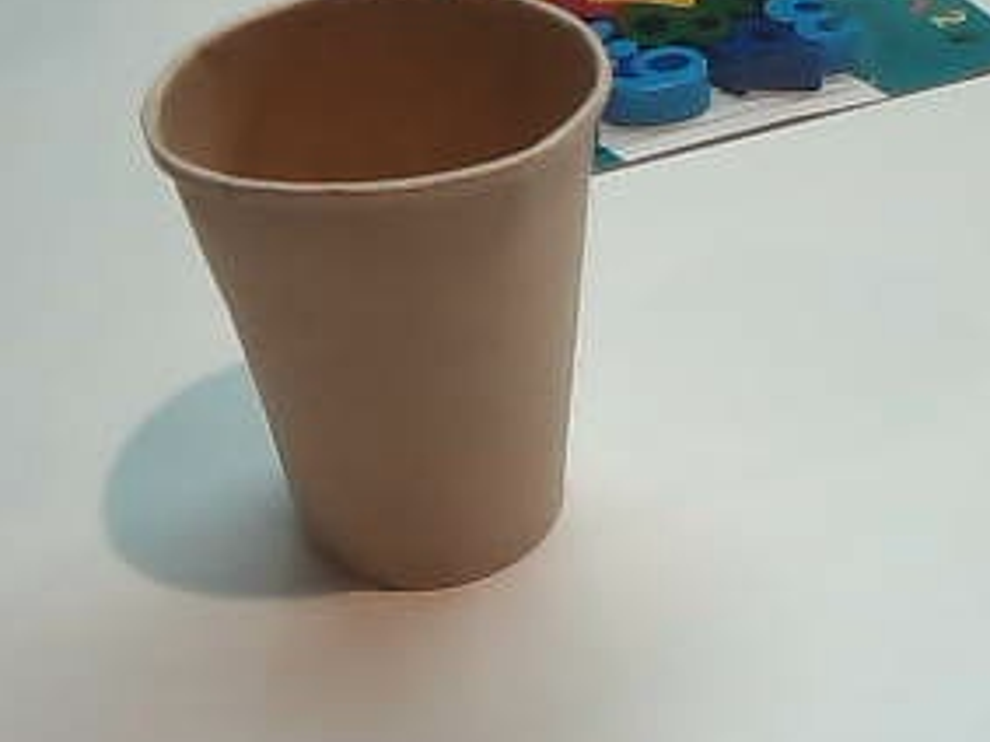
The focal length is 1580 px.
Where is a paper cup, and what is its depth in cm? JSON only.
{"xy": [372, 148], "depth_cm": 30.3}
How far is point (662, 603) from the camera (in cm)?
28.8
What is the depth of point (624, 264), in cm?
37.6
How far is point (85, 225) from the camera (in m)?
0.402
